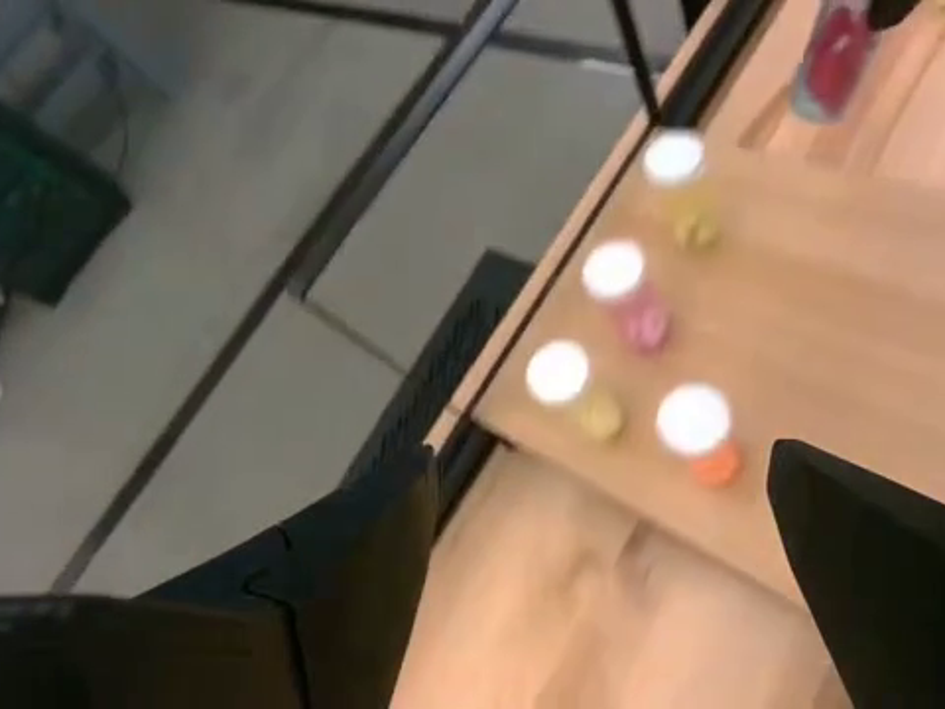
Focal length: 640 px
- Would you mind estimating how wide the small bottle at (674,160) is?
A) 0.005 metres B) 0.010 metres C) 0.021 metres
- C) 0.021 metres
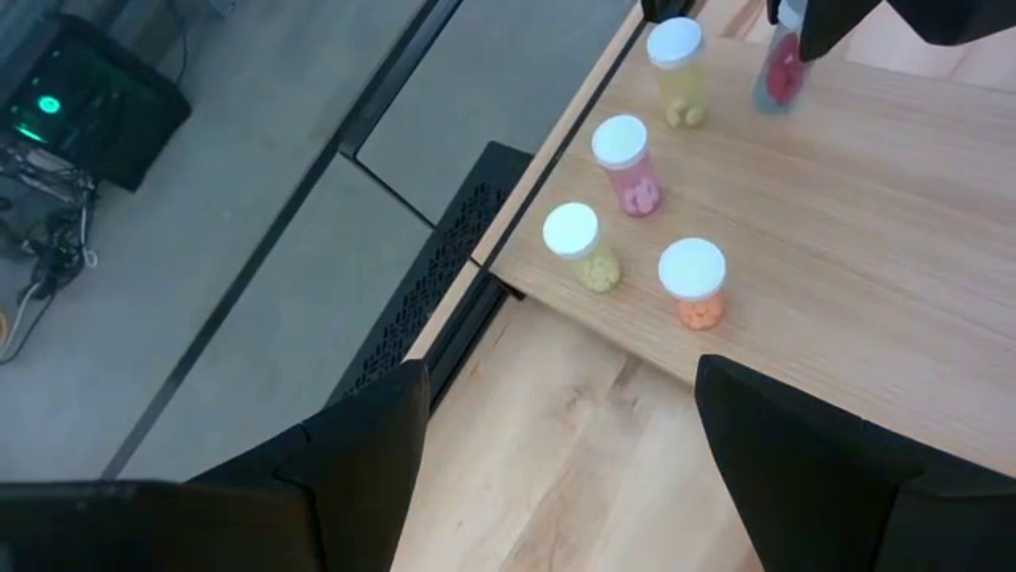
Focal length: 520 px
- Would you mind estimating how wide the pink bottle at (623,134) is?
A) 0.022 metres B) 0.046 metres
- A) 0.022 metres
